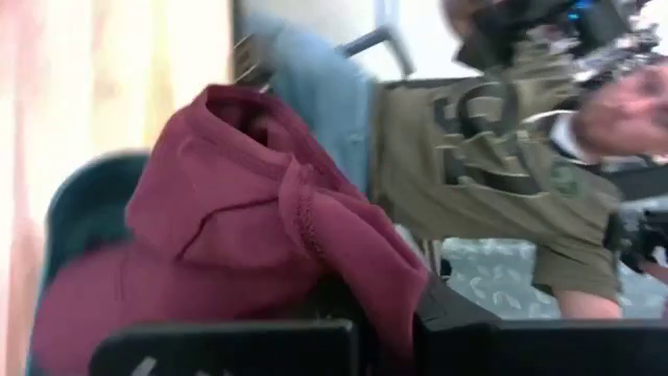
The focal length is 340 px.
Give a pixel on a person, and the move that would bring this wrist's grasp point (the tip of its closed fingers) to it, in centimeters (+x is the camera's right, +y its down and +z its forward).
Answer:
(491,146), offset (29.2, -10.6, 55.0)

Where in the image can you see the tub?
(73, 209)

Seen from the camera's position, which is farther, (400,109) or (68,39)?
(400,109)

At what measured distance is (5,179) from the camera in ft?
0.832

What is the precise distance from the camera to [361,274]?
76 mm

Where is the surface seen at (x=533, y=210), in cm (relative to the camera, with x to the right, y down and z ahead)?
(37.2, 3.6, 63.4)

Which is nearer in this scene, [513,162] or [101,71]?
[101,71]

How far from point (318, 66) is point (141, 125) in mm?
473

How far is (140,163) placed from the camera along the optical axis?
0.713 ft

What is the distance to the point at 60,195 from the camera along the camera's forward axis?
0.189 meters

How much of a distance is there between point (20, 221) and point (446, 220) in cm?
66.4

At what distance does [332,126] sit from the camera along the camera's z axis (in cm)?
72.1

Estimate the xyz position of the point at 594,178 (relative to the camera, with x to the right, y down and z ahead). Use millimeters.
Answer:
(471, -24, 612)

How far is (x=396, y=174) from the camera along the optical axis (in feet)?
2.430

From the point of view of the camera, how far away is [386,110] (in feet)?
2.617

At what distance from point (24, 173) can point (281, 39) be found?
0.535m

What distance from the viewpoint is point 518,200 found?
2.108 ft

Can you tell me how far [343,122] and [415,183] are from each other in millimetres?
203

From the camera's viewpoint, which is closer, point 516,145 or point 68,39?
point 68,39
